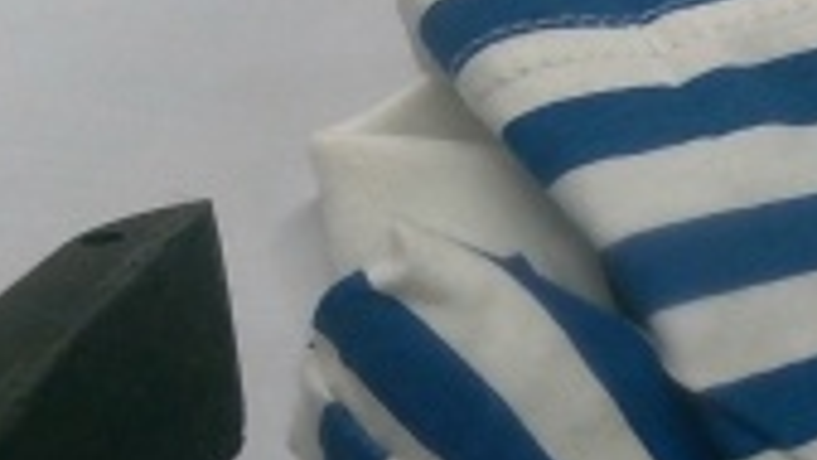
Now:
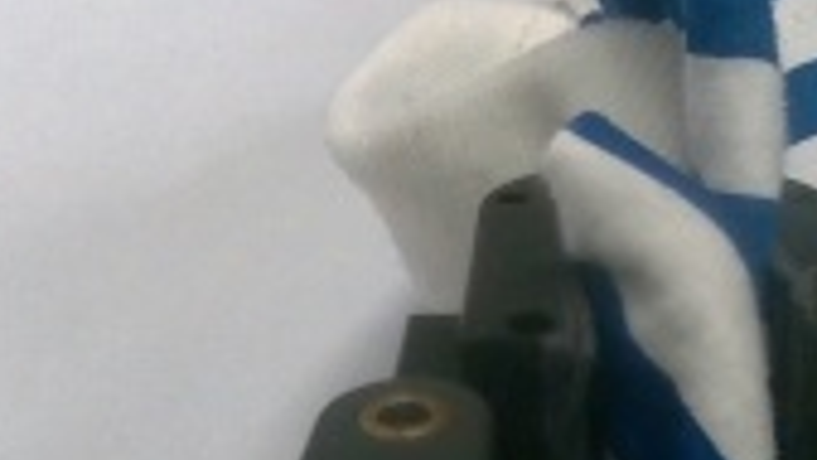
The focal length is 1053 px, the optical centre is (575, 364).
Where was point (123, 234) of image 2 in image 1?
[355, 57]
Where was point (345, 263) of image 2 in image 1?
hidden
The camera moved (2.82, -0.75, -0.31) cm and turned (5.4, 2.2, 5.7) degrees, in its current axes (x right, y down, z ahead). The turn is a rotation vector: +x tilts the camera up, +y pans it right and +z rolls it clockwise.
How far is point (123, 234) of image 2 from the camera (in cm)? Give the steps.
In image 1: (355, 57)
Lens distortion: small
With the camera's turn undone = (355, 57) rotated by (-5.4, -2.2, -5.7) degrees = (293, 184)
Parallax in x = 293 - 123 = 170 px
Pixels from centre = 293 - 575 = -282 px
Depth = (focal length × move right - pixels from centre × move ahead) / parallax = (1053 × 2.82 - (-282) × (-0.31)) / 170 = (2969.46 - 87.42) / 170 = 2882.04 / 170 = 17.0 cm
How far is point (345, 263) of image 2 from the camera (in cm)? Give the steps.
In image 1: hidden, so can't triangulate
Estimated depth ≈ 17.0 cm
